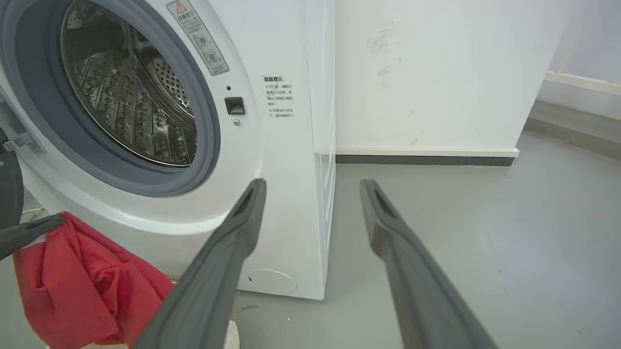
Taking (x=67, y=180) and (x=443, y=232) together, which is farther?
(x=443, y=232)

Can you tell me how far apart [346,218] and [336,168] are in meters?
0.278

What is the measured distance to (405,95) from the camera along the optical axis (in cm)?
82.3

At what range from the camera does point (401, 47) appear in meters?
0.741

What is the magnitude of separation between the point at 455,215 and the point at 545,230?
24.7 centimetres

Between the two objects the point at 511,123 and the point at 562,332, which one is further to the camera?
the point at 511,123

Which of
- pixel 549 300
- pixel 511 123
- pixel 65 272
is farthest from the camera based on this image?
pixel 511 123

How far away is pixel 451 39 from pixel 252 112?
71.8 centimetres

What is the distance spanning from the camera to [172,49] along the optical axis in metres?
0.273

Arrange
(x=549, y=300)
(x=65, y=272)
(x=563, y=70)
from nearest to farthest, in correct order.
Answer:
(x=65, y=272) → (x=549, y=300) → (x=563, y=70)

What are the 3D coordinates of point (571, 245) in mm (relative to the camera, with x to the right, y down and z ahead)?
(738, 205, 626)

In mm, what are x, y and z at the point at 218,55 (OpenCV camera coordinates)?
(-103, -134, 271)

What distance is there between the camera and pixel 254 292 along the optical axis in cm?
59.9

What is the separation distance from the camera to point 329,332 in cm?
51.6

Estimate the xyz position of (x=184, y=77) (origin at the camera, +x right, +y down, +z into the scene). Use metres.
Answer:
(-0.151, -0.115, 0.287)

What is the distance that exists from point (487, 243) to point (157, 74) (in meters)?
1.101

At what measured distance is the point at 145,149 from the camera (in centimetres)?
64.2

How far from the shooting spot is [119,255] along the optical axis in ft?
0.840

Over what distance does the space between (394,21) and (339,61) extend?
0.199 m

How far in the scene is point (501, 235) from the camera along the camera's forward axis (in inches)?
26.61

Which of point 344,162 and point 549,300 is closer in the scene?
point 549,300

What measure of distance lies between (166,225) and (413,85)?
0.822 meters

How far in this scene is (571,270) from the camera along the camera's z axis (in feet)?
1.866
